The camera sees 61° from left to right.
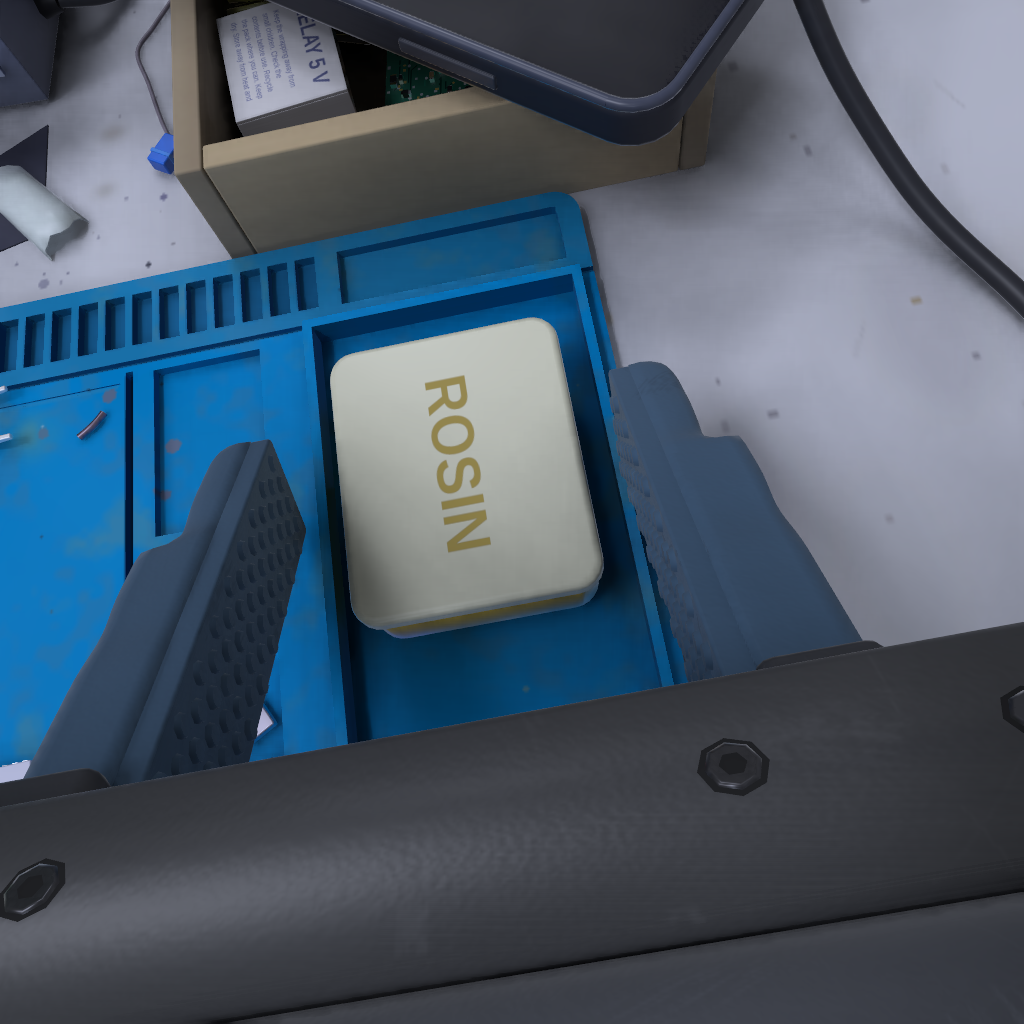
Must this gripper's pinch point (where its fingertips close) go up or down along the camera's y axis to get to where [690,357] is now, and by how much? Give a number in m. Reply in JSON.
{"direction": "up", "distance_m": 0.022}

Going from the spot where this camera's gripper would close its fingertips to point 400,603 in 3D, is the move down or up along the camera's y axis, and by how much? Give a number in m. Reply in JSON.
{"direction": "down", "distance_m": 0.026}

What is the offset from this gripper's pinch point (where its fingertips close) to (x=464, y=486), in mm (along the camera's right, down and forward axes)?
(2, 6, 0)

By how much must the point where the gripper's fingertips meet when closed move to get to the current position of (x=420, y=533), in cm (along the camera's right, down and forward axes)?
(-0.5, 1.4, -0.2)

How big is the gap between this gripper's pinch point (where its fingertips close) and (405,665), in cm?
4.2

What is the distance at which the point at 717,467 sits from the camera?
0.112 metres

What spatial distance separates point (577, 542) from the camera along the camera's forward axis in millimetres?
146

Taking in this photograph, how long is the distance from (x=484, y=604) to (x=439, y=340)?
0.052m

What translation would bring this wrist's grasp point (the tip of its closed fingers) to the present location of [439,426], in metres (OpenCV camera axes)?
(-0.002, -0.005, 0.004)

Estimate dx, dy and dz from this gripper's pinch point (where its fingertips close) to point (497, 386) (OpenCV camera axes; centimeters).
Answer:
(0.8, -1.3, 0.6)

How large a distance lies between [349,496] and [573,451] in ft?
0.133

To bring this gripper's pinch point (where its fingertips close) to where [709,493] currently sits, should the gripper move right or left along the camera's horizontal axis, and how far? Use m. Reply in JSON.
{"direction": "right", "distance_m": 0.035}

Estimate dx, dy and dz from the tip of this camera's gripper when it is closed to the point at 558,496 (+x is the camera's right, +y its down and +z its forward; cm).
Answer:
(1.9, 0.8, -0.3)

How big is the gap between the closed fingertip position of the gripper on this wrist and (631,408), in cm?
3.6

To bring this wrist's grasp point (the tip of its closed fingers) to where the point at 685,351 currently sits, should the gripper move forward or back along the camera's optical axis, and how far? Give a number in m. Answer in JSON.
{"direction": "forward", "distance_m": 0.027}

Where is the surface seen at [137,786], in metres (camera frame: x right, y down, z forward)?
(-0.030, 0.022, 0.068)

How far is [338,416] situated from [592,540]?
5.3 cm

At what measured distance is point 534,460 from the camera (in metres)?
0.152

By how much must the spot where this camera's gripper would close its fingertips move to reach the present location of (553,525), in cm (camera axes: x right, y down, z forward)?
(1.8, 1.3, -0.4)

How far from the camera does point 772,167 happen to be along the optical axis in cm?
19.2
